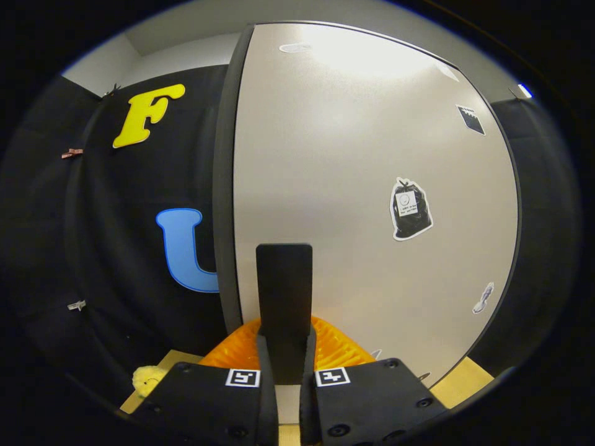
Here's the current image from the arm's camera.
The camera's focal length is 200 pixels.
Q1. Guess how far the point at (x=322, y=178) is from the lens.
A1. 0.148 m.

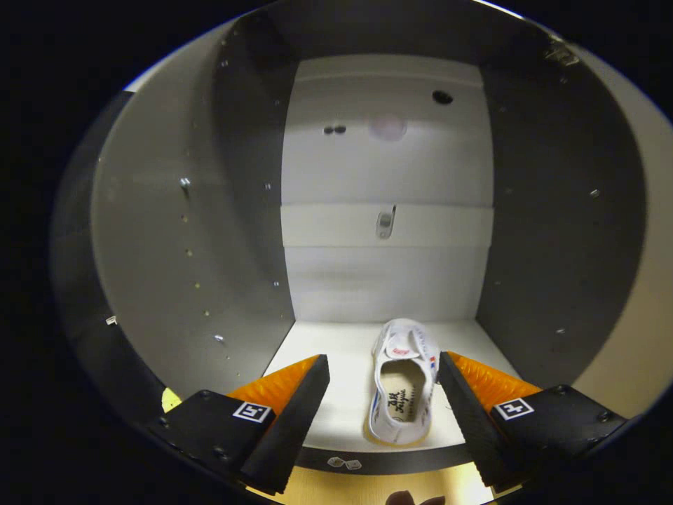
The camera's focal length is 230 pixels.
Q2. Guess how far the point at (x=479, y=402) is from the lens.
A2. 0.066 m.

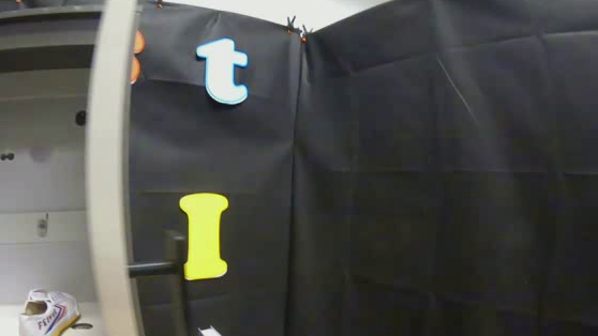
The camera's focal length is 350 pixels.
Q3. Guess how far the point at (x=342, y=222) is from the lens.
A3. 1.089 m.

